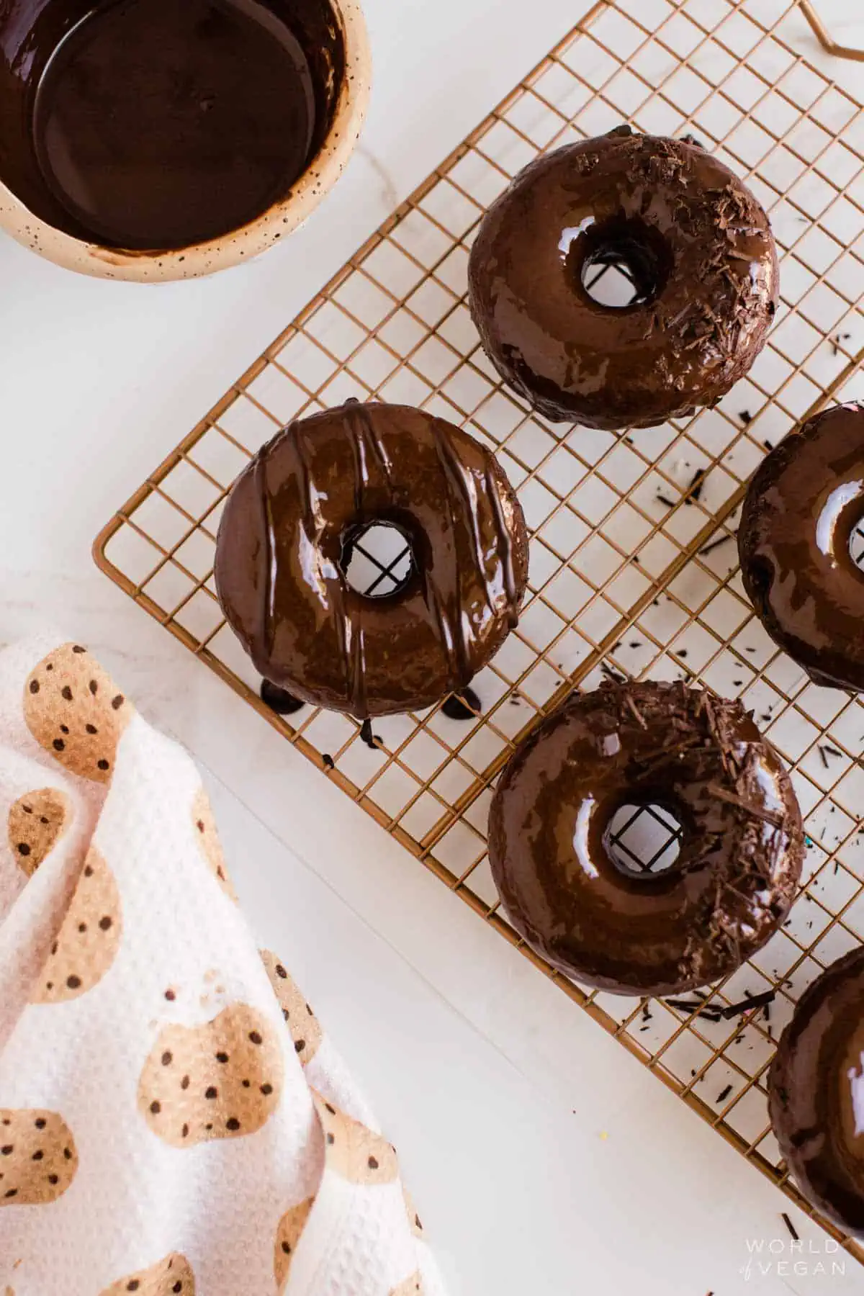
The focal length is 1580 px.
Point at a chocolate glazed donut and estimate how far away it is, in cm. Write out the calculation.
Pixel: (322, 536)
Endpoints: (251, 657), (492, 455)
Apparent span = sqrt((492 - 251)**2 + (657 - 455)**2) = 314 px
Actual span ~ 8.0 cm
Depth = focal length * actual span / apparent span = 1580 * 8.0 / 314 = 40.3 cm
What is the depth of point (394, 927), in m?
0.453
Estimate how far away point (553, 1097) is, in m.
0.451
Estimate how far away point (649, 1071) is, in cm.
44.8
